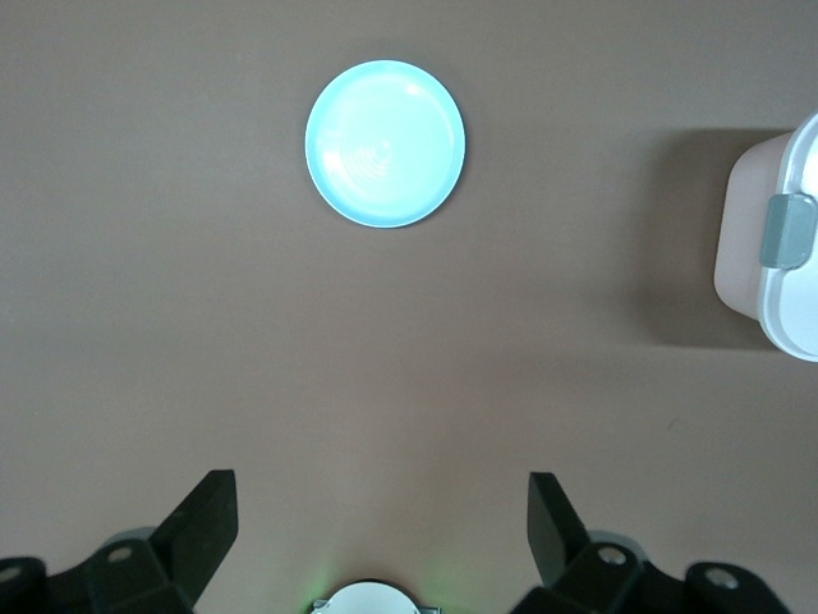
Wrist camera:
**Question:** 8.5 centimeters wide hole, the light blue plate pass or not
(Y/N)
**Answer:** N

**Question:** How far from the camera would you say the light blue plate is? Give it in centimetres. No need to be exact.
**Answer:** 58 centimeters

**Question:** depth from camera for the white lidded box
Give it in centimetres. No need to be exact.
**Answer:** 43 centimeters

